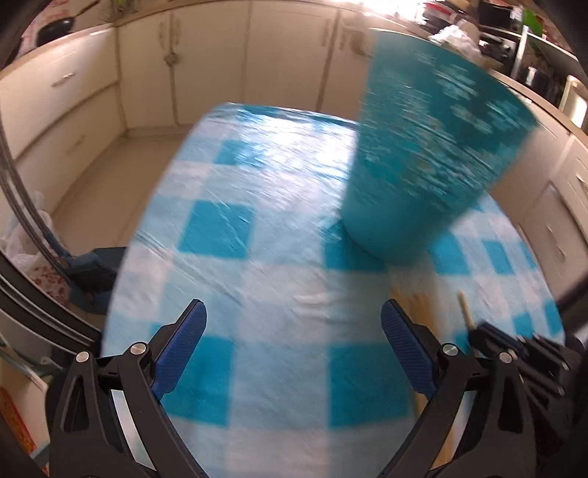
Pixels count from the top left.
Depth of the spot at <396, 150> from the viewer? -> approx. 11.3cm
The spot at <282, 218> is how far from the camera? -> approx. 19.0cm
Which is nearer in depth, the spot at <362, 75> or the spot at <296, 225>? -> the spot at <296, 225>
